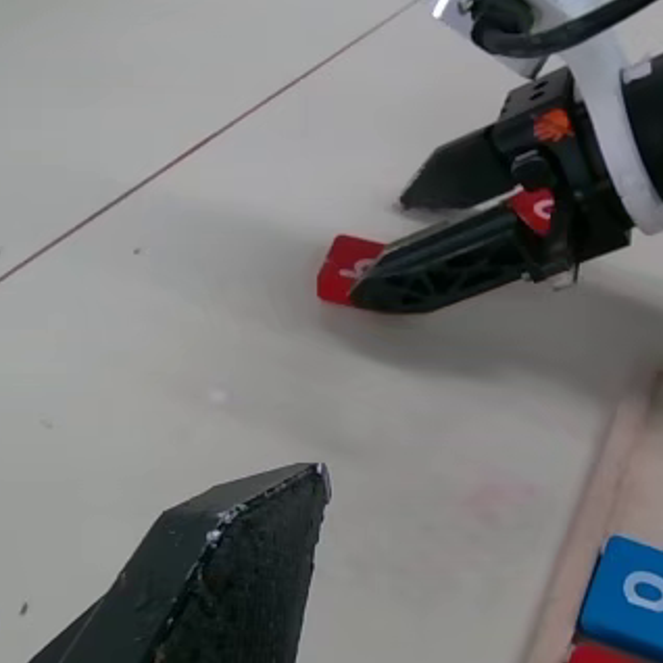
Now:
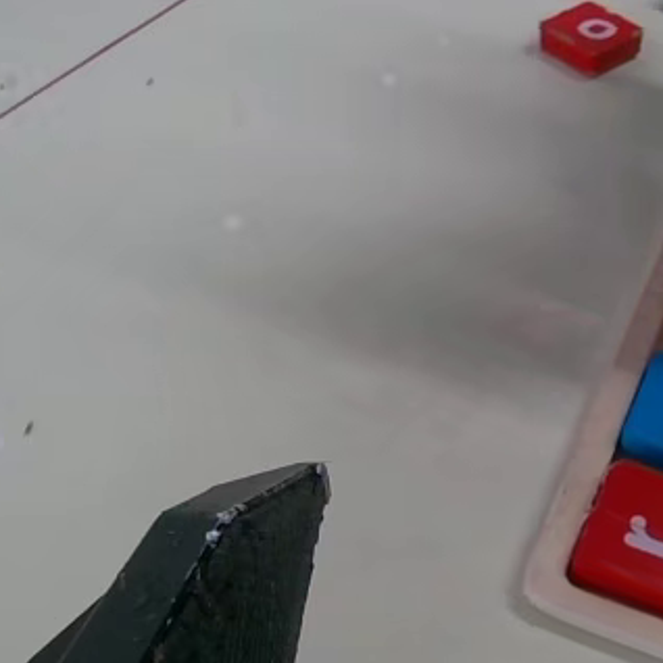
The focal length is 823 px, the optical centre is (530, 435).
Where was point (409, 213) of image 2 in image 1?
[383, 395]
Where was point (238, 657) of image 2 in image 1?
on the gripper
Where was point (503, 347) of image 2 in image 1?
[472, 529]
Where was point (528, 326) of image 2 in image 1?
[494, 508]
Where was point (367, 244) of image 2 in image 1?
[345, 427]
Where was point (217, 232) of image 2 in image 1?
[205, 415]
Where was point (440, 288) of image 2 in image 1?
[414, 471]
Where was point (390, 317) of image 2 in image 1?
[368, 501]
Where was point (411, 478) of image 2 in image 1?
[391, 662]
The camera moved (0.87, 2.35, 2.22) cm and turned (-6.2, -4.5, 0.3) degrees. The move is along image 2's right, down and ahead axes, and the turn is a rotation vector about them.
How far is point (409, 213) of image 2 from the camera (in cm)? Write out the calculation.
Same point in image 1: (383, 395)
Lens distortion: small
Corrected for the turn = (383, 395) rotated by (6.2, 4.5, -0.3) degrees = (447, 306)
Disparity in y = 306 - 213 = 93 px
Pixels from centre = 306 - 435 = -129 px
Depth = (focal length * move down - pixels from centre * move ahead) / disparity = (823 * 2.35 - (-129) * 2.22) / 93 = (1934.05 - (-286.38)) / 93 = 2220.43 / 93 = 23.9 cm
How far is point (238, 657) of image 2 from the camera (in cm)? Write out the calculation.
Same point in image 1: it moves with the camera, so can't triangulate
Estimated depth ~ 7.4 cm
